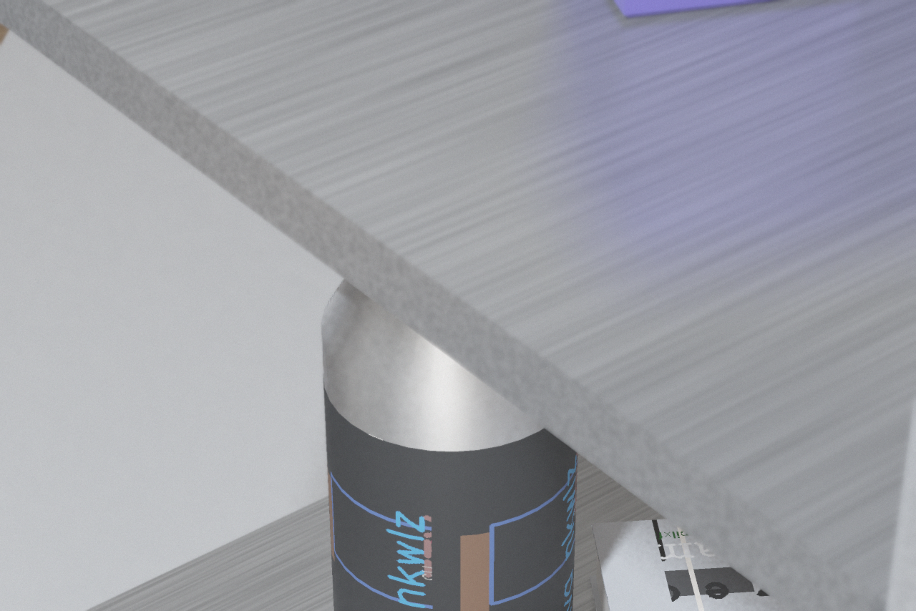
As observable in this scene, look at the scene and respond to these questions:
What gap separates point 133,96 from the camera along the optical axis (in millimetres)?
347

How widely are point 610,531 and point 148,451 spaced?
495 millimetres

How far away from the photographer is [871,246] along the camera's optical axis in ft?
0.984

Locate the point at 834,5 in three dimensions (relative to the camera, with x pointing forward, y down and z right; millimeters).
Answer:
(359, -48, 60)

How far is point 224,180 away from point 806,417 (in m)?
0.104

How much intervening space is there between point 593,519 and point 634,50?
0.290 m

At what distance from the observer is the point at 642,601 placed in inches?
22.14

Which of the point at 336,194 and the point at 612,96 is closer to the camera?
the point at 336,194

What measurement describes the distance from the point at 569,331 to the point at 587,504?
0.345m

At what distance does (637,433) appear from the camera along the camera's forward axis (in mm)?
268

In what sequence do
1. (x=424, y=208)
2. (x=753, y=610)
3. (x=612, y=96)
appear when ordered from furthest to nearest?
(x=753, y=610)
(x=612, y=96)
(x=424, y=208)

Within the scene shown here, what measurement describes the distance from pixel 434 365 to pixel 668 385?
0.725 feet

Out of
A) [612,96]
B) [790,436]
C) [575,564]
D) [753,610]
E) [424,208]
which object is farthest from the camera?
[575,564]

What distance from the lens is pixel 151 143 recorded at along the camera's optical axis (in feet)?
4.207

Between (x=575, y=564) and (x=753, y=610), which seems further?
(x=575, y=564)

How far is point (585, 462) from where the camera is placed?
64.0cm

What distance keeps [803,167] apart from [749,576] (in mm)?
78

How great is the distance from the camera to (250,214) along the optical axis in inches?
47.93

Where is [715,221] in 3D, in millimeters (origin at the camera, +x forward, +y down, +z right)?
(305, -11, 35)

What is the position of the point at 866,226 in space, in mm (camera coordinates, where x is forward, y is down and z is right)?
(304, -11, 55)

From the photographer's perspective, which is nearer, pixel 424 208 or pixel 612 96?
pixel 424 208

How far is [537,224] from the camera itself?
1.000ft

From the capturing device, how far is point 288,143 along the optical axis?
323mm
